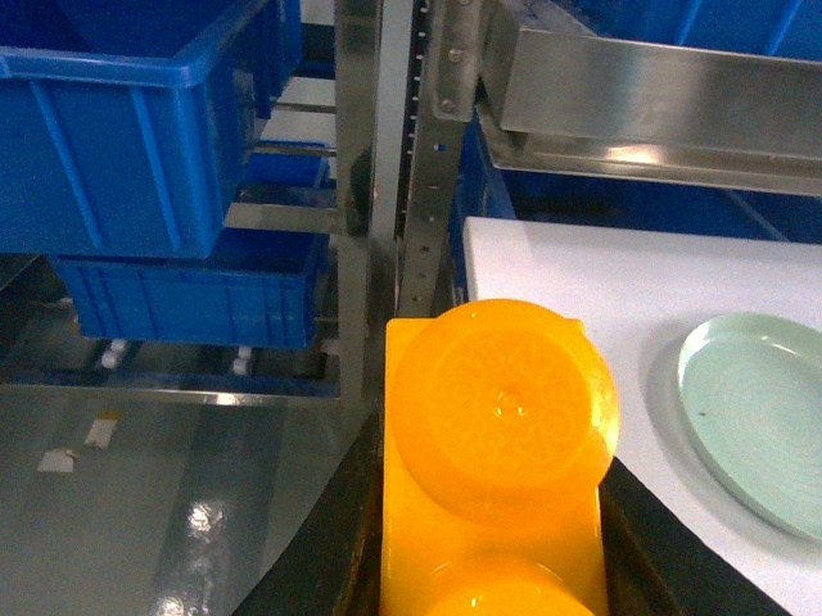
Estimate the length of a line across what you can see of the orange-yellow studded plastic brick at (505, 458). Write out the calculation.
Physical span ≈ 3.1 cm
Endpoints: (382, 456), (610, 461)
Span in the image = sqrt((610 - 382)^2 + (461 - 456)^2) = 228 px
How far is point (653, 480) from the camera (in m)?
0.336
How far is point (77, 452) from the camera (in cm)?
105.2
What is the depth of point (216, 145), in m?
0.455
